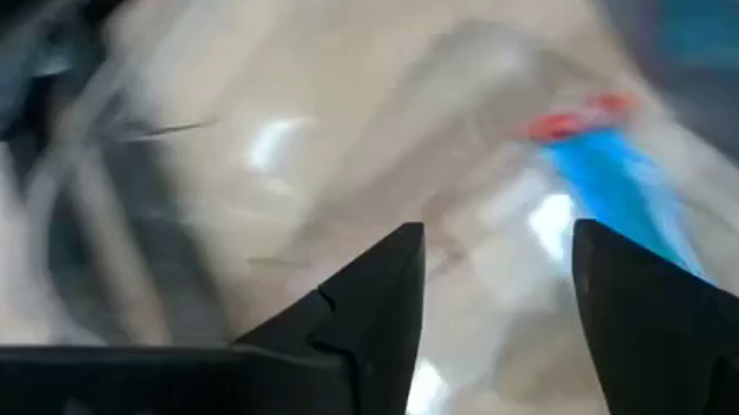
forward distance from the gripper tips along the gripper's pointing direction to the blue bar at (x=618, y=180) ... 3.4 in
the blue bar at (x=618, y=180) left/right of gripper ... Right
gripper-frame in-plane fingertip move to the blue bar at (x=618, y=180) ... Right 2.0 in, down 0.9 in
